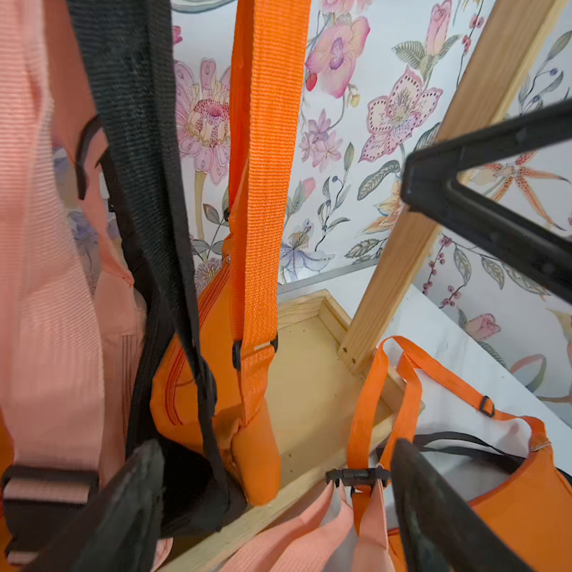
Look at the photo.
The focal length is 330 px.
What is the depth gap between the gripper fingertips and the black strap at x=124, y=34, along the approach direction only? Reply in plain English.
0.062 m more.
How much more must the gripper move forward for its fingers to be level with the orange bag at x=239, y=295? Reply in plain English.
Approximately 0.083 m.
distance left right from fingers to the black strap at x=124, y=34? Reply in plain English.
Approximately 0.049 m left.
Horizontal and vertical move so the jaws point at the orange bag at x=239, y=295? Reply in plain English.
You'd go 0.020 m left and 0.003 m up.
